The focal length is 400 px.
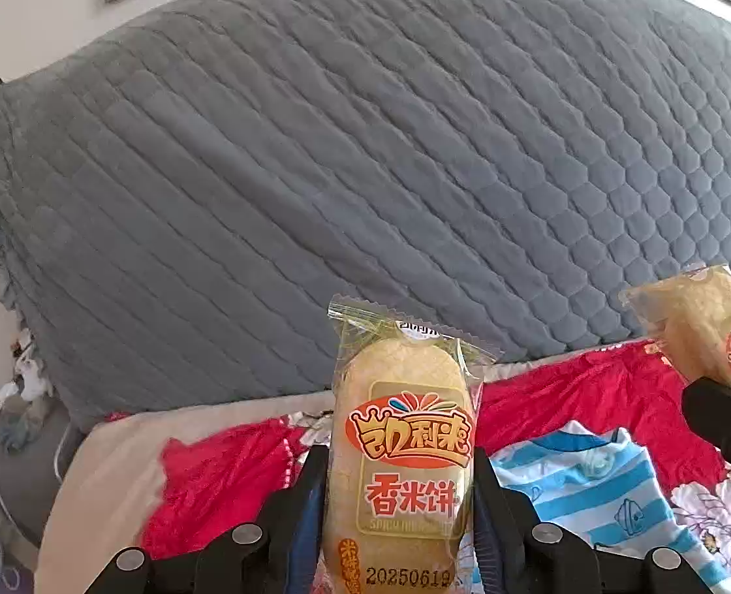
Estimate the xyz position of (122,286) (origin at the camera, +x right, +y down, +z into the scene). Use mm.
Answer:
(-334, -25, 483)

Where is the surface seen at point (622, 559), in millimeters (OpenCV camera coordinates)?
(52, 52, 57)

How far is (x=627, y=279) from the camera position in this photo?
0.514m

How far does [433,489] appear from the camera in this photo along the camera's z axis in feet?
0.282

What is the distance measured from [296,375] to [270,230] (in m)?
0.201

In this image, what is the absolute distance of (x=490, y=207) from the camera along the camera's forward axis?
0.478 metres

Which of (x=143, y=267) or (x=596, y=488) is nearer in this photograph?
(x=596, y=488)

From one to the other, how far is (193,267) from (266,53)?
0.281 metres

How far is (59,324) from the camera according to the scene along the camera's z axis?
0.497 metres

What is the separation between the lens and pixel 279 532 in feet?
0.233

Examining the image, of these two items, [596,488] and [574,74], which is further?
[574,74]

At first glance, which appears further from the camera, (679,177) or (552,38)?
(679,177)

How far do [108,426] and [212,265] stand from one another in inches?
12.69

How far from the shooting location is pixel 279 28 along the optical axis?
401 mm

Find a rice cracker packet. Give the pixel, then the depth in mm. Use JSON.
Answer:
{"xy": [401, 480], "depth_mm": 88}

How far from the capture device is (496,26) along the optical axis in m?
0.400

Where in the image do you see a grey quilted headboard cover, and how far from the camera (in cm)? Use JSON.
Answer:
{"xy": [382, 166], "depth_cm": 46.0}

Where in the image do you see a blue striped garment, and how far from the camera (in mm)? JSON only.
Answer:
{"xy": [597, 493], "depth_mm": 303}

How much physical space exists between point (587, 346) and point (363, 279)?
1.165 feet

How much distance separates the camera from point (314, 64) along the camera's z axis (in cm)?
41.7

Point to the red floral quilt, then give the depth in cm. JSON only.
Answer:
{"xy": [225, 467], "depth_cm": 41.8}
